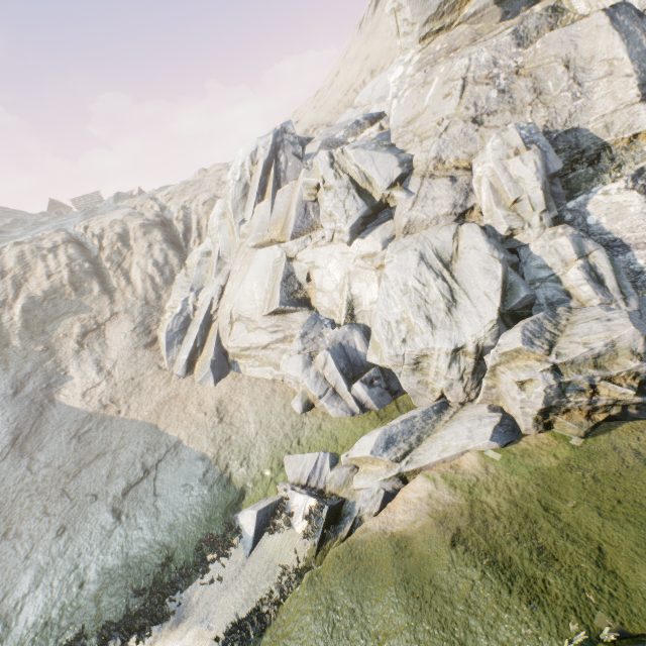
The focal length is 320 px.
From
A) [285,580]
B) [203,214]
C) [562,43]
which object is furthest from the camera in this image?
[203,214]

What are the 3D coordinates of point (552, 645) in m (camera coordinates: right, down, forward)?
(3.36, 4.72, 4.73)

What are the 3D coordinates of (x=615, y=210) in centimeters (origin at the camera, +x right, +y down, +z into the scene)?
(940, -362, 1039)

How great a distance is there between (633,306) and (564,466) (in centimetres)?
557

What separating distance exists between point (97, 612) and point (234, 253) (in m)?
16.8

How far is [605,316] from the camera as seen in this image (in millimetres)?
8148

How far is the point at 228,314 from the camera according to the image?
59.6ft

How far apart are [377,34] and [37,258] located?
53.7 m

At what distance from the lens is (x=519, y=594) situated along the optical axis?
5445mm

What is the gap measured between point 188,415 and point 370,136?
1728 cm

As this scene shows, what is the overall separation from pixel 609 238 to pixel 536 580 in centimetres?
1036

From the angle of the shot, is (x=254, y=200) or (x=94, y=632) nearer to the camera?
(x=94, y=632)

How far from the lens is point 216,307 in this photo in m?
19.8

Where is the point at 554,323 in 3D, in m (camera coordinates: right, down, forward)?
(6.51, 0.01, 9.07)

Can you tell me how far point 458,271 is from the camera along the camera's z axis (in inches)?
456

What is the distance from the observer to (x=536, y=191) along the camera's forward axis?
10.9 metres

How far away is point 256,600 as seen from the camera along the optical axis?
8.13 metres

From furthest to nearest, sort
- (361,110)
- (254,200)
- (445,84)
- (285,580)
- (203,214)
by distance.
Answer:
(203,214) → (361,110) → (254,200) → (445,84) → (285,580)

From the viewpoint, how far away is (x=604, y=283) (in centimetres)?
982

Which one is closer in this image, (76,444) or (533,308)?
(533,308)

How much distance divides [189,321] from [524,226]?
1796cm

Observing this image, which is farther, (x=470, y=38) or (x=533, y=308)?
(x=470, y=38)

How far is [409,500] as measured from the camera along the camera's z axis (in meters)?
8.48
